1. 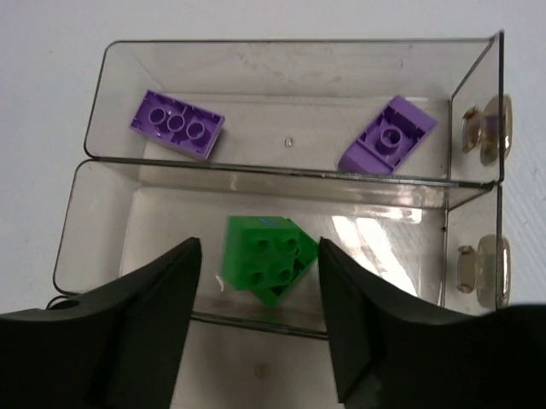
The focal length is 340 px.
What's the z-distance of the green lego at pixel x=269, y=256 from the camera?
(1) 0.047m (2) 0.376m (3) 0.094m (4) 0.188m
(4)
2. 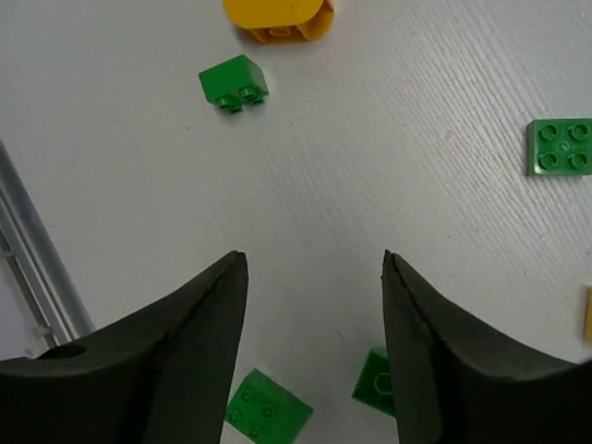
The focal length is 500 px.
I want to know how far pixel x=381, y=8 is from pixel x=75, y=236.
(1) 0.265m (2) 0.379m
(1)
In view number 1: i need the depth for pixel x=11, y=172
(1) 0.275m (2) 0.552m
(1)
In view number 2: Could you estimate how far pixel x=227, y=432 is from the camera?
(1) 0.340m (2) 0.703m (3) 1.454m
(1)
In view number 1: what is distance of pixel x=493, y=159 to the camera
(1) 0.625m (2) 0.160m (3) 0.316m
(2)
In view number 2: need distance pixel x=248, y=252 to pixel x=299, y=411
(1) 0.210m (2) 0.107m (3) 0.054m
(2)
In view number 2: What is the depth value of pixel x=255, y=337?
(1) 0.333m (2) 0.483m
(1)
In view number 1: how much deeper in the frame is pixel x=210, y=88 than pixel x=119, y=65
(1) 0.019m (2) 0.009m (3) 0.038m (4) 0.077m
(3)
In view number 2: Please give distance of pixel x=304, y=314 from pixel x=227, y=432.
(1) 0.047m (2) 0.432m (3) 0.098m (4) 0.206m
(3)
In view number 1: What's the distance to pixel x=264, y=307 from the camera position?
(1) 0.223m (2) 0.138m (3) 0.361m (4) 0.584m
(1)
